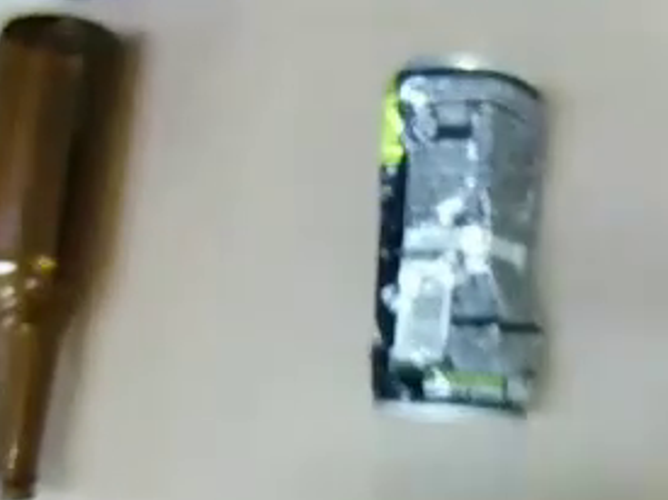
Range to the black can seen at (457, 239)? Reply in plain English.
That's 271 mm.
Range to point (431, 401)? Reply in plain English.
That's 262 mm.
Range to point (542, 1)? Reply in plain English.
That's 316 mm.
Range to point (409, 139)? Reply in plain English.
That's 280 mm.
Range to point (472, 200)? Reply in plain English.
That's 270 mm.
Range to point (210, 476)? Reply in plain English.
That's 336 mm.
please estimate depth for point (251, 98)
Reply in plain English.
Depth: 352 mm.
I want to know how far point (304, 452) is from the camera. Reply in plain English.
Roughly 324 mm from the viewpoint.
